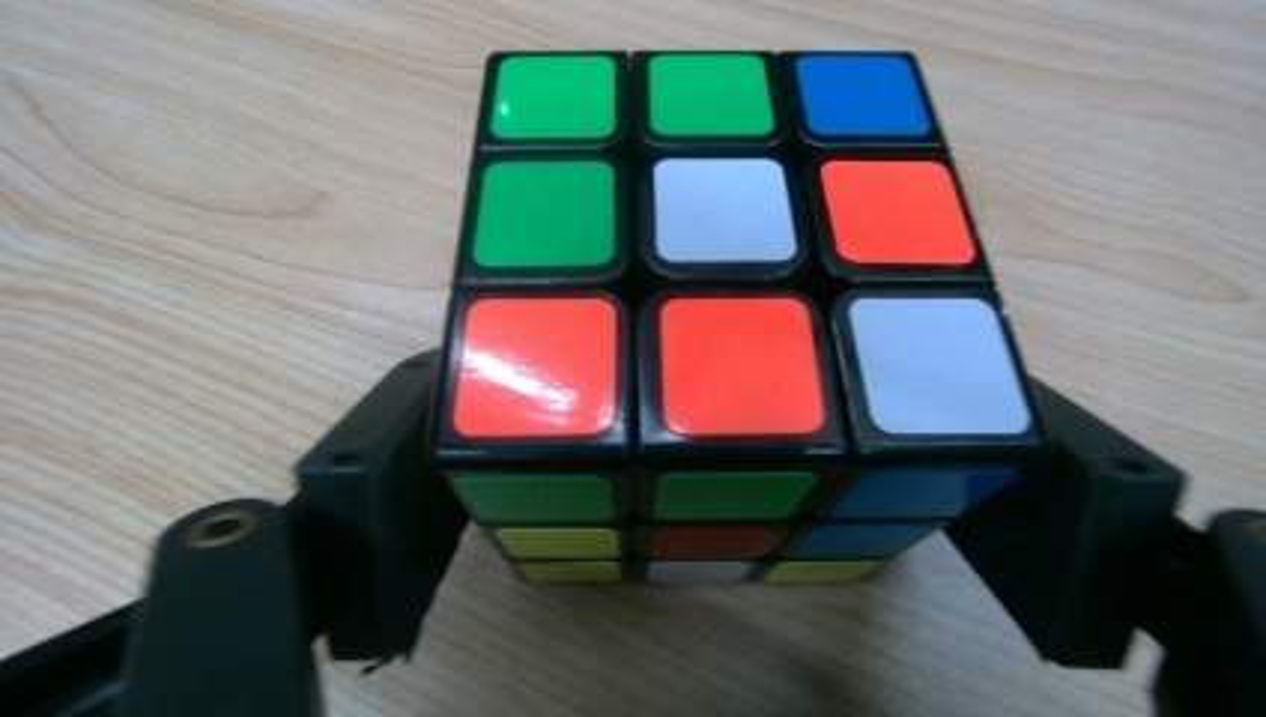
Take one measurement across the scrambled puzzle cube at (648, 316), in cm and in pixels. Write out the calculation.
Physical size: about 5.1 cm
Endpoints: (449, 316), (1001, 316)
Size in pixels = 1001 - 449 = 552 px
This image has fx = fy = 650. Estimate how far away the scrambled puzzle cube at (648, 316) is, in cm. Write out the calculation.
Depth = focal length * physical size / size in pixels = 650 * 5.1 / 552 = 6.0 cm
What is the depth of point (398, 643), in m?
0.067
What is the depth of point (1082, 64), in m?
0.168
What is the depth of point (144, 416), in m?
0.118
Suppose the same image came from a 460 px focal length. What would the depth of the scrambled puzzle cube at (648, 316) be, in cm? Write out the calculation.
Depth = focal length * physical size / size in pixels = 460 * 5.1 / 552 = 4.2 cm
